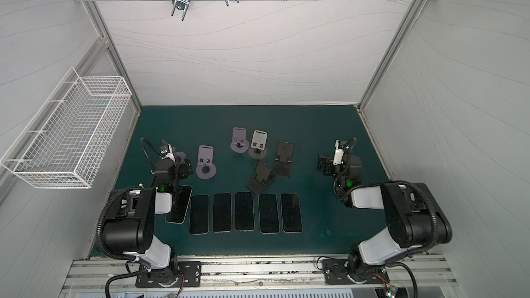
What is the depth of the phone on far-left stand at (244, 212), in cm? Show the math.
Edges: (244, 191), (244, 232)
Actual size ≈ 14.8 cm
Size in the image = 232 − 191 = 41 px
Focal length ≈ 240 px
Depth = focal length × actual size ÷ size in the image = 240 × 14.8 ÷ 41 = 86.6 cm
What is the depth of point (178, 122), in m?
1.217
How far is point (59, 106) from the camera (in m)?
0.686
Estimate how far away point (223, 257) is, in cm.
80.4
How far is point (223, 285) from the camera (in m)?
0.739
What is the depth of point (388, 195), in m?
0.510
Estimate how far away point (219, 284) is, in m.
0.743
